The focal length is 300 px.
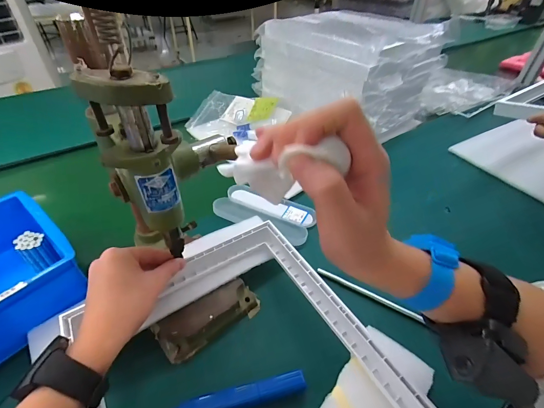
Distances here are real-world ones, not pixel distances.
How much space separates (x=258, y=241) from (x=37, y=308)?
27.5 cm

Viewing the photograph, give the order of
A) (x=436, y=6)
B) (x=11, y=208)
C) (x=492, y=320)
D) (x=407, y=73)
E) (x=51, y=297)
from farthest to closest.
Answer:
(x=436, y=6) > (x=407, y=73) > (x=11, y=208) > (x=51, y=297) > (x=492, y=320)

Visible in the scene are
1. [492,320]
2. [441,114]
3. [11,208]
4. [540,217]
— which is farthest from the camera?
[441,114]

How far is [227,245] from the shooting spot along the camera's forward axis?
1.318ft

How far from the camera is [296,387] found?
12.56 inches

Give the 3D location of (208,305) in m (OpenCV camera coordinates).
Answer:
(-0.080, 0.127, 0.372)

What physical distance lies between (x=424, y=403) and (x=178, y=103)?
0.842 m

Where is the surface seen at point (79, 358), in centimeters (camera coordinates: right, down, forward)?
(-15.3, 12.2, 23.5)

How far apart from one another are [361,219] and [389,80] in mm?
536

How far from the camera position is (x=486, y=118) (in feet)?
2.416

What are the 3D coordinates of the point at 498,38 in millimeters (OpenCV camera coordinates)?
(1139, -832, 1505)

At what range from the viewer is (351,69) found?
1.882 feet

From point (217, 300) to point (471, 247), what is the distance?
0.480 meters

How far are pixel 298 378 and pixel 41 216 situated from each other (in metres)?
0.390

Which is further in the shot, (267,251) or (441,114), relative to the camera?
(441,114)

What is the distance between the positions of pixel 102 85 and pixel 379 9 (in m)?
1.774

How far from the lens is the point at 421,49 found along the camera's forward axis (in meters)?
0.628

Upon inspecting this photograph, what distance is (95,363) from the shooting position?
240 millimetres

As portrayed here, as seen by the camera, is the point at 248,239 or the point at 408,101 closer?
the point at 248,239

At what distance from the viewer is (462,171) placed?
0.604 metres

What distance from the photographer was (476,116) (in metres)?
0.758

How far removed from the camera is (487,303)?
0.726ft

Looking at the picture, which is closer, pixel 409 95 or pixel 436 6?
pixel 409 95
